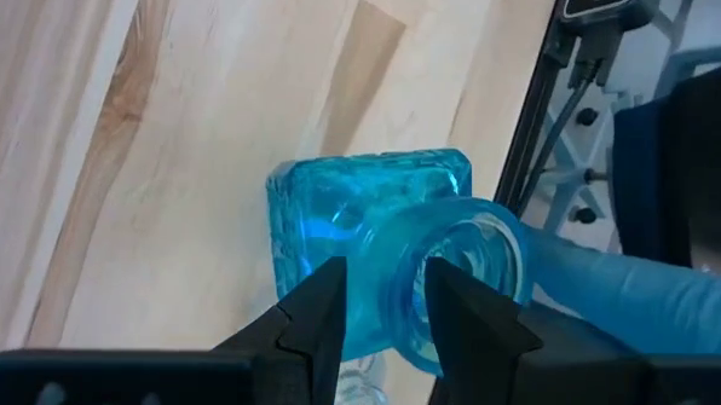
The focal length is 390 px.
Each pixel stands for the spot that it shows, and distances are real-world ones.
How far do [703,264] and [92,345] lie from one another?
3.328 feet

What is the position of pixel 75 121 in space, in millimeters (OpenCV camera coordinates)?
(-121, -34, 163)

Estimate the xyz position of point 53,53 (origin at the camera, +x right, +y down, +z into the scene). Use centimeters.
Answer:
(-12.6, -6.1, 15.8)

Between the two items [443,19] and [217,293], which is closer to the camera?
[217,293]

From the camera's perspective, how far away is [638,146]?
0.89 metres

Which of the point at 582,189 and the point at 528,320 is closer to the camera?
the point at 528,320

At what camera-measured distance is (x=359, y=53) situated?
0.21m

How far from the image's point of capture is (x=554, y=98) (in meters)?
0.27

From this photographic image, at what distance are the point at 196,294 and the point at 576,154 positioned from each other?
150.2 cm

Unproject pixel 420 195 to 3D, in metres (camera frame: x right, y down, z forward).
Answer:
(0.019, -0.002, 0.124)

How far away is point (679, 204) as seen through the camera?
0.82 meters

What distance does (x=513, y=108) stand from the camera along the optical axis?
266mm

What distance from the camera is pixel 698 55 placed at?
951mm

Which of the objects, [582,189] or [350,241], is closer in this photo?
[350,241]

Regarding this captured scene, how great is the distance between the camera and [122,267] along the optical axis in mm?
177

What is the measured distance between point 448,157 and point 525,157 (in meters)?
0.17

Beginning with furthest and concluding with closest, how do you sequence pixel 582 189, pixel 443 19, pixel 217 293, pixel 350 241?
pixel 582 189
pixel 443 19
pixel 217 293
pixel 350 241

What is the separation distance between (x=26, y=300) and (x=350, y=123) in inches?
6.69

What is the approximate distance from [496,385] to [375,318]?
4.7cm

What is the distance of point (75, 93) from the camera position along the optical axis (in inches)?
6.39

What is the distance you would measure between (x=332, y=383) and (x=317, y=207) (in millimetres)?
55

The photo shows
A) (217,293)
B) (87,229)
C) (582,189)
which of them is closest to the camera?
(87,229)

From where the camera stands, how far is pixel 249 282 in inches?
8.00
